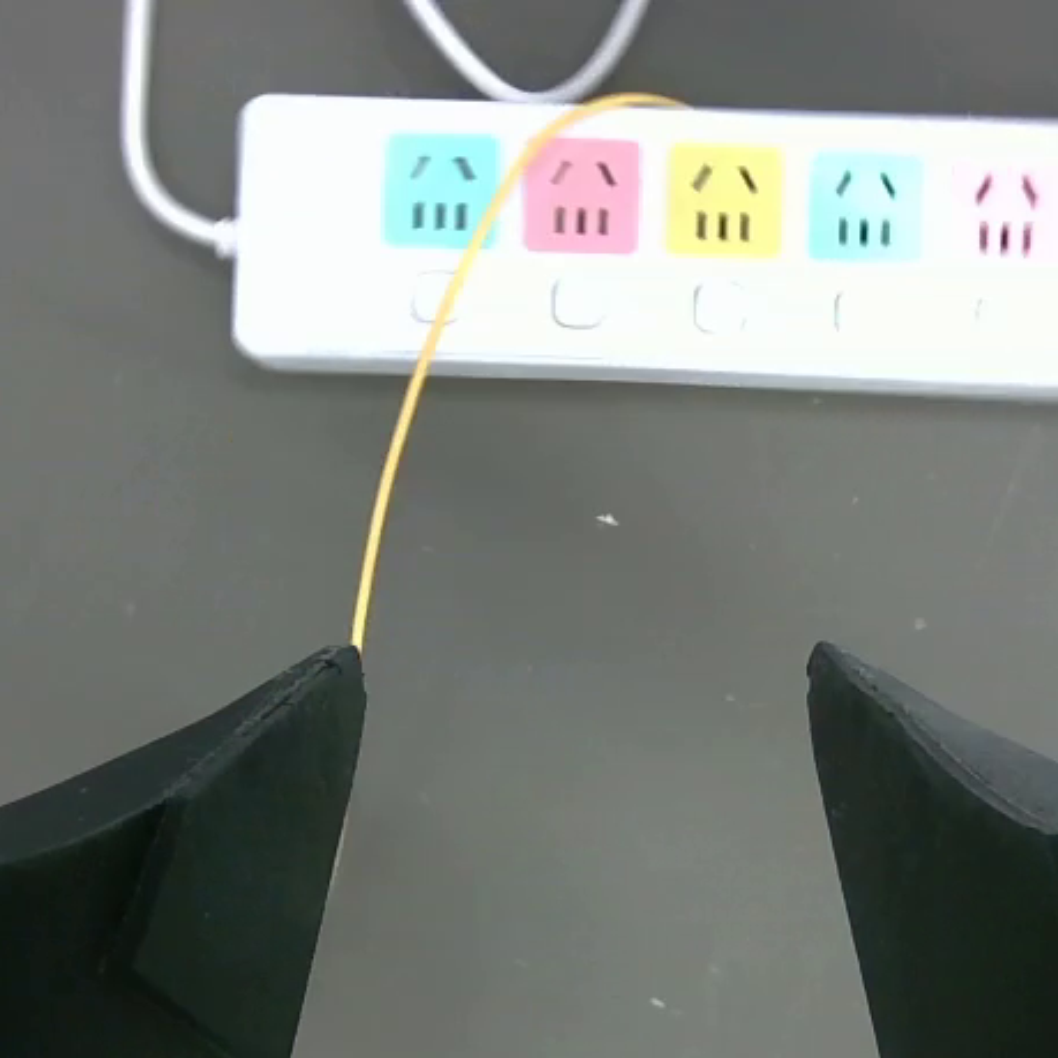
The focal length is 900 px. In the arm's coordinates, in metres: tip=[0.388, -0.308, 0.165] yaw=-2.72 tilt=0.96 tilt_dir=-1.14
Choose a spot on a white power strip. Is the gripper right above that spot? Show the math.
White power strip: pixel (1022, 259)
Where the gripper would land: (596, 652)
Offset right in the picture ≈ 0.127 m
Offset up in the picture ≈ 0.115 m
Picture right, in the arm's axes = (cos(yaw), sin(yaw)) = (cos(-2.72), sin(-2.72)) = (-0.912, -0.409)
Picture up, in the arm's axes = (-sin(yaw), cos(yaw)) = (0.409, -0.912)
Move = offset right × picture right + offset up × picture up = 0.127 × (-0.912, -0.409) + 0.115 × (0.409, -0.912) = (-0.069, -0.157) m
Goal = tip + move = (0.388, -0.308) + (-0.069, -0.157) = (0.319, -0.465) m
Distance to move = √((-0.069)² + (-0.157)²) = 0.171 m
Lined up (within 0.02 m)? 0.171 ≥ 0.02, so no
